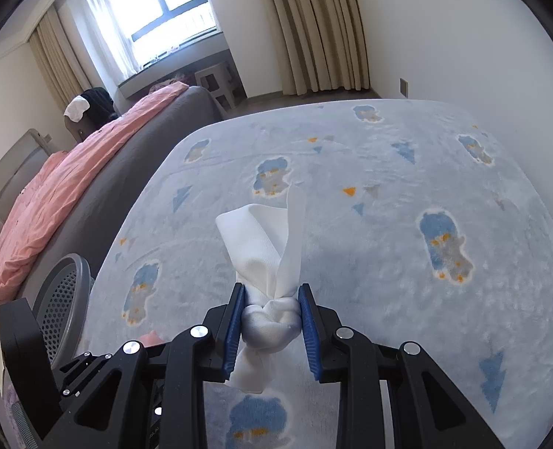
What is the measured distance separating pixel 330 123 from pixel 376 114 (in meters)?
0.097

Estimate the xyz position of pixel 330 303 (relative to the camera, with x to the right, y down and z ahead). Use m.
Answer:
(0.045, 0.065, 0.175)

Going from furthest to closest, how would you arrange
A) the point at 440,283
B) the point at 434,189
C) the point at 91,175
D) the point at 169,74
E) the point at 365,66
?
the point at 169,74, the point at 365,66, the point at 91,175, the point at 434,189, the point at 440,283

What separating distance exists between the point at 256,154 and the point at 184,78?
7.011ft

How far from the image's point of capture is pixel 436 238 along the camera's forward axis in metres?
0.182

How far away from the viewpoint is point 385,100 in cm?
39.8

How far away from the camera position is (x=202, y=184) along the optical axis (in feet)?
1.096

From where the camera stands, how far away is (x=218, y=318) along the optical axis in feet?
0.286

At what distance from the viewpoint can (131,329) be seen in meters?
0.198

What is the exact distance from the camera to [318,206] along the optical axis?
0.247 metres

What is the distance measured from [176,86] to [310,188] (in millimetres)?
1021

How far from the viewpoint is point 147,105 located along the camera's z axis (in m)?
0.746

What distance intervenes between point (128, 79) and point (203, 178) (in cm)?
261.8

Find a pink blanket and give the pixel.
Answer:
(69, 193)

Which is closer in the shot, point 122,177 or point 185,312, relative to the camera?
point 185,312

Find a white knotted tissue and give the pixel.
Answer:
[267, 245]

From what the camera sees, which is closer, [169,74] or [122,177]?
[122,177]

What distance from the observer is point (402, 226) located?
7.99 inches

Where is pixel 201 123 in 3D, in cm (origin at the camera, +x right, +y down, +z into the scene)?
(-34.1, -46.5, 92.0)
